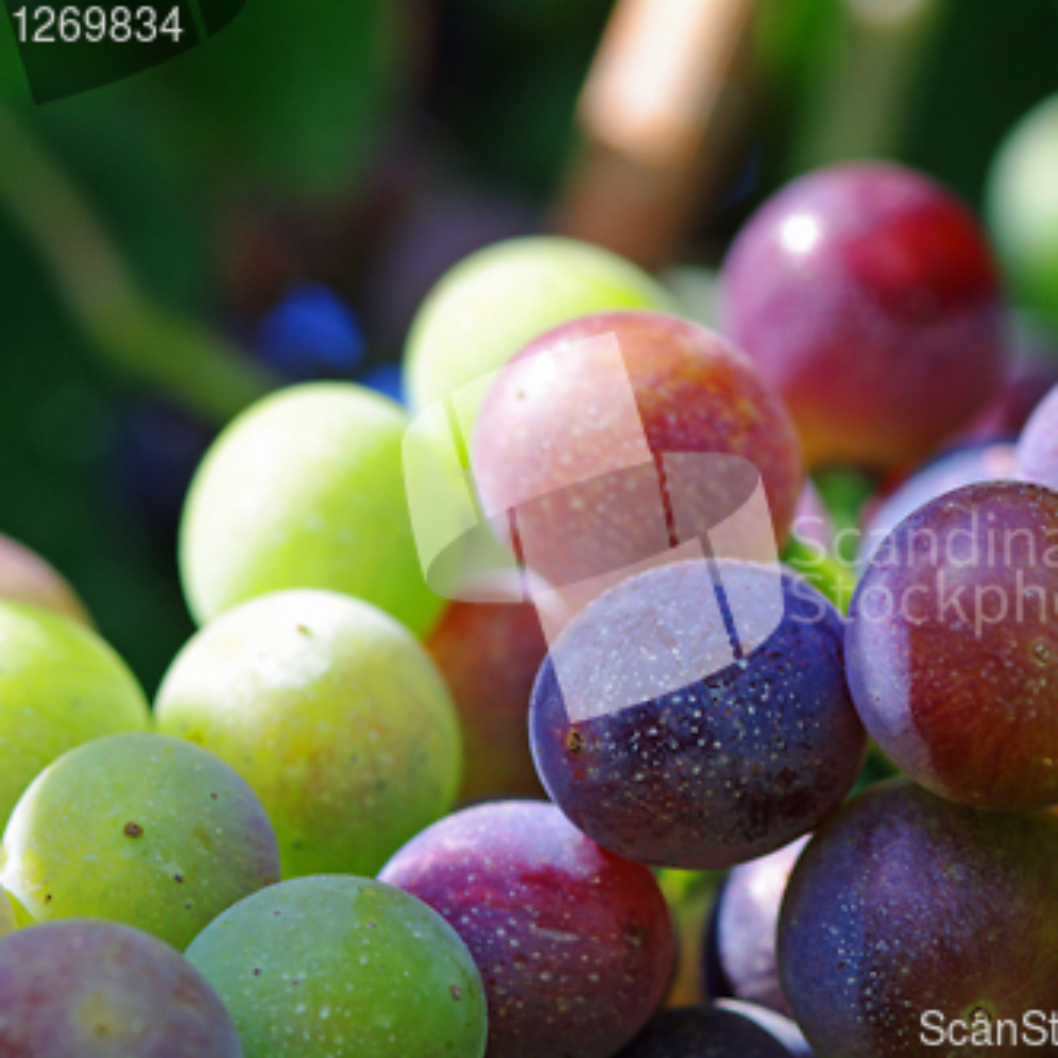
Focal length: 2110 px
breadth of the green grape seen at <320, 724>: 1.5 cm
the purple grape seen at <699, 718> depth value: 9.5 cm
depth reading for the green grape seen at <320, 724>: 10.7 cm
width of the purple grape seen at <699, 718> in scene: 1.5 cm
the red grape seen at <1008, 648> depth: 9.4 cm
